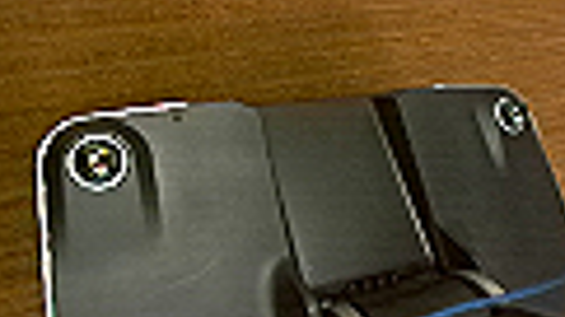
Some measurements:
In terms of distance to the camera, between pixel (380,123) and pixel (329,310) the larger belongs to pixel (380,123).
The estimated distance from pixel (450,20) to pixel (329,310) is 77.1 centimeters.
Between pixel (450,20) and pixel (198,272), the object deeper in the scene is pixel (450,20).
Between pixel (543,296) and pixel (553,30), the more distant from the lens is pixel (553,30).
